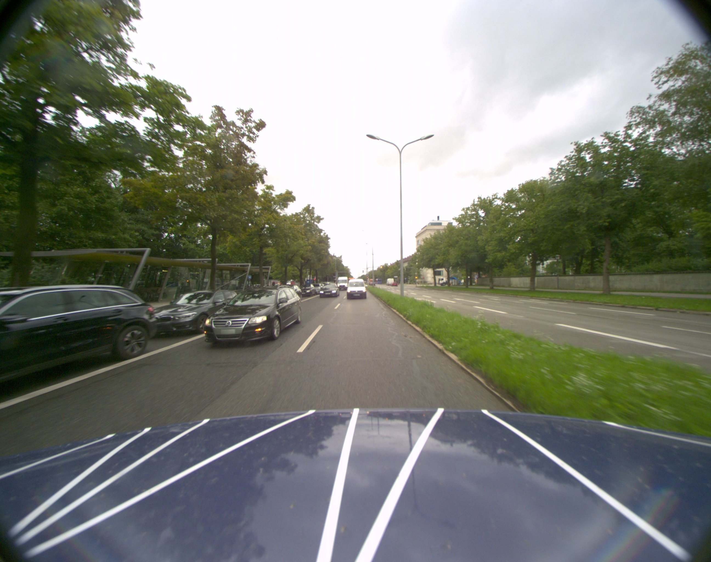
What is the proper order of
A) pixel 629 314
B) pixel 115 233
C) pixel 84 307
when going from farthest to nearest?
pixel 115 233 → pixel 629 314 → pixel 84 307

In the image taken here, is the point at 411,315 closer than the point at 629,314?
Yes

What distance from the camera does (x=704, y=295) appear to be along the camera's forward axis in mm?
18022

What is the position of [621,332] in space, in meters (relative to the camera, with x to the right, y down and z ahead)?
(8.20, 1.49, 7.73)

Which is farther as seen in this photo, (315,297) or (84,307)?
(315,297)

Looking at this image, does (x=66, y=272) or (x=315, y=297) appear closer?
(x=66, y=272)

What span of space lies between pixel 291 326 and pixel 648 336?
35.4ft

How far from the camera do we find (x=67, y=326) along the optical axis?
4364 millimetres

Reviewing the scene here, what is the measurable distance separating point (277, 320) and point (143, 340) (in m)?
3.04

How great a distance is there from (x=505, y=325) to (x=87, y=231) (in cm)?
3016

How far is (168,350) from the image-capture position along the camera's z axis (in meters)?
6.71

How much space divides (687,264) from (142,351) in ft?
131

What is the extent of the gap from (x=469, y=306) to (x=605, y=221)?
39.3 ft

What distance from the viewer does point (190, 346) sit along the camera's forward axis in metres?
7.17

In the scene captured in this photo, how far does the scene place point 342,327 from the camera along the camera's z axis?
9.11 metres

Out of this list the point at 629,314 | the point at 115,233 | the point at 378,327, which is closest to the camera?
the point at 378,327

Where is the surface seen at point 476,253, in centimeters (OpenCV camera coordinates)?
(1619, -410, 3392)

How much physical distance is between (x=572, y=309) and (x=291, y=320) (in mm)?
15694

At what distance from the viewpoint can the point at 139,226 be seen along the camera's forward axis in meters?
34.2

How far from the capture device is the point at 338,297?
2631cm

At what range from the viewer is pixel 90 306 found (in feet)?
19.8

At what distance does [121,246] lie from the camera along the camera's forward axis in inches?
866

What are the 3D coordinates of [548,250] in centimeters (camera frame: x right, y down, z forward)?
(1975, -341, 2572)
